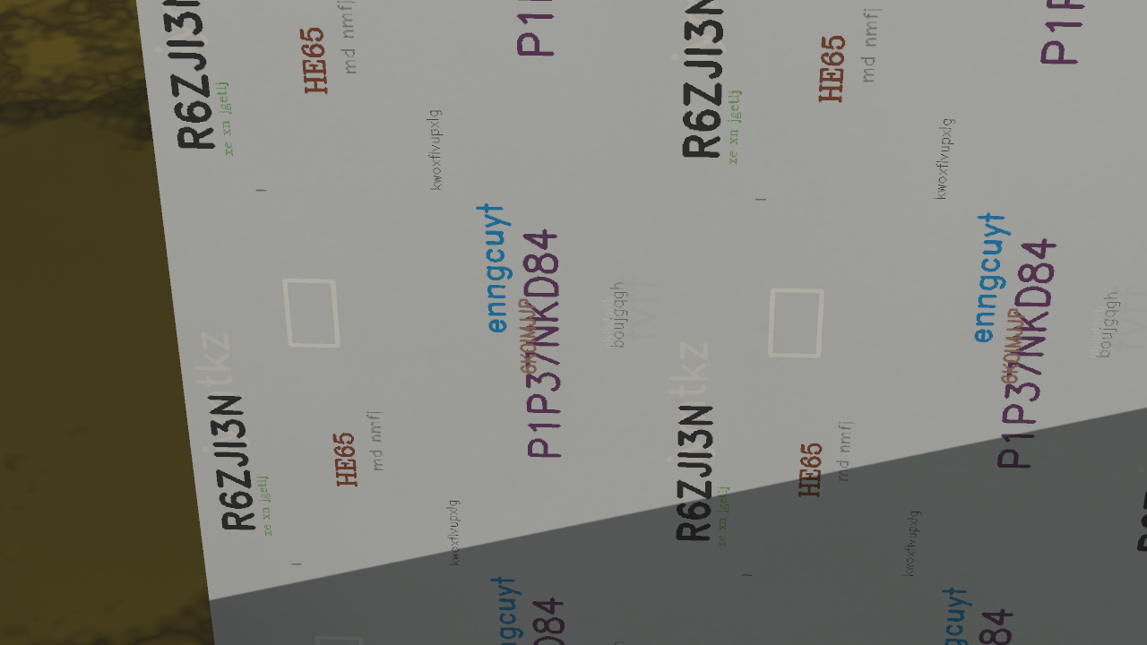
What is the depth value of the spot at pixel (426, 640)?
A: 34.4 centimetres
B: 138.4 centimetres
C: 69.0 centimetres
A
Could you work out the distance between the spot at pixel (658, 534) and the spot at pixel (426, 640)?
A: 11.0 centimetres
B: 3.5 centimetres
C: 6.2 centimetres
B
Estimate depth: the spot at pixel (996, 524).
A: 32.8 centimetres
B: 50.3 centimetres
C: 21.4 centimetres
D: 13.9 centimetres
A
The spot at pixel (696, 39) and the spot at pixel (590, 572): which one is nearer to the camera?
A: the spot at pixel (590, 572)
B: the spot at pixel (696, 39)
B
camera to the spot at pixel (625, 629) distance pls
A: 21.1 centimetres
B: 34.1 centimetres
B
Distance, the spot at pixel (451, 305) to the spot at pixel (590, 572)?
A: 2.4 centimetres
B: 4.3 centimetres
B
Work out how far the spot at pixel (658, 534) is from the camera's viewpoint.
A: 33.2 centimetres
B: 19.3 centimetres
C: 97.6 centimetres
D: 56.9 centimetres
A
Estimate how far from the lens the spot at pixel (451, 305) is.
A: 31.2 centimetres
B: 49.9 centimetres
A
